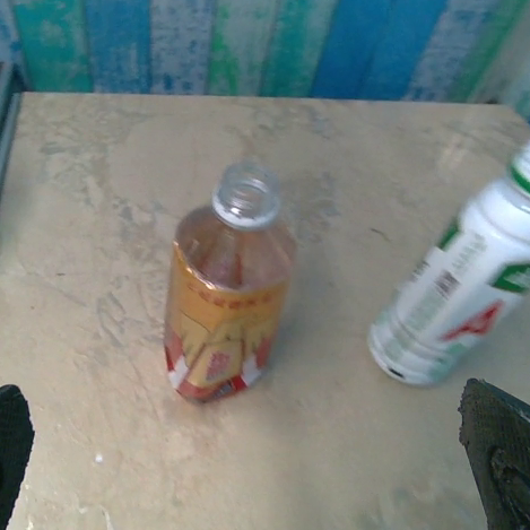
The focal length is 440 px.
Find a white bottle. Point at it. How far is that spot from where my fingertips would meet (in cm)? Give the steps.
Where the fingertips would meet: pixel (244, 407), depth ≈ 9.6 cm
White bottle: pixel (494, 250), depth ≈ 24.1 cm
Forward = object depth - fingertip depth = 24.1 - 9.6 = 14.5 cm
Right of the fingertips ≈ 13.9 cm
Down from the fingertips ≈ -3.6 cm
Distance = √(forward² + right² + down²) = √(14.5² + 13.9² + (-3.6)²) = 20.4 cm
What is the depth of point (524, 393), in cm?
35.6
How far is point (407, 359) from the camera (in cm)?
32.3
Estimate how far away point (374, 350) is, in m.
0.347
